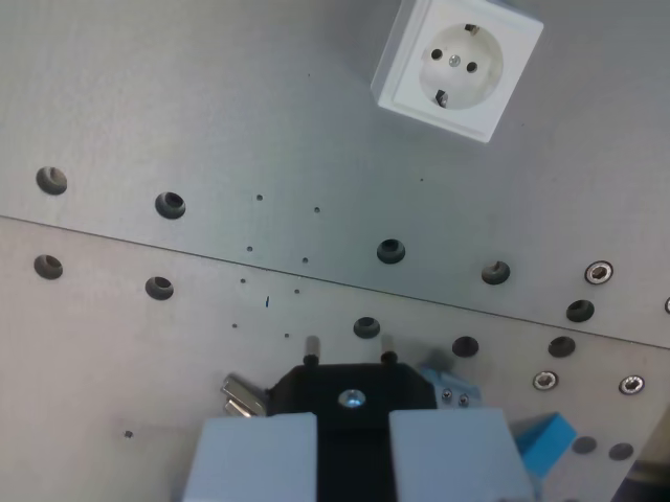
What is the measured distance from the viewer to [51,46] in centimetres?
35.1

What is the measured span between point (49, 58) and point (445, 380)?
1.020ft

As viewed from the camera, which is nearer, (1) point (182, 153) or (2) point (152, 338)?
(1) point (182, 153)

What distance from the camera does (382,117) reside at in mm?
365

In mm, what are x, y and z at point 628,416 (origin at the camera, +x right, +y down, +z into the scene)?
(213, 111, 468)

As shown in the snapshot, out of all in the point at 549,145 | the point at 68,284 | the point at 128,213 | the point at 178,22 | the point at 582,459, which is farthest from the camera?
the point at 582,459

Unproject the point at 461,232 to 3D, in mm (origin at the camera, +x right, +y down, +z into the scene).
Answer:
(78, -20, 398)

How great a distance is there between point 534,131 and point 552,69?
3.5cm

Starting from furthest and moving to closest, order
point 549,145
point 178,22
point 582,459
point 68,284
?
point 582,459
point 68,284
point 549,145
point 178,22

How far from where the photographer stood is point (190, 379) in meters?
0.46

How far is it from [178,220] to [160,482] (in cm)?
23.0

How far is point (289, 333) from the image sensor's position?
0.44 meters

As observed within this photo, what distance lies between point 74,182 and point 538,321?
1.015 ft

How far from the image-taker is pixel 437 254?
406mm

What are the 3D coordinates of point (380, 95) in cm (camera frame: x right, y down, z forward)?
(2.2, -8.3, 31.4)

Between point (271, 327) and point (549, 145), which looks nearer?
point (549, 145)

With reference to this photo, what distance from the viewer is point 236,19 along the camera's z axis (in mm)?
342

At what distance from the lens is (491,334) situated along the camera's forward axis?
434 millimetres

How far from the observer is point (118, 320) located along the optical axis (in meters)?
0.43

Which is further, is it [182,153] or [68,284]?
[68,284]

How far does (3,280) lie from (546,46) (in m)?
0.36

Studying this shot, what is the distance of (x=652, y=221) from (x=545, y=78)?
116 millimetres

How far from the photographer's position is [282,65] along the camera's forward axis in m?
0.35
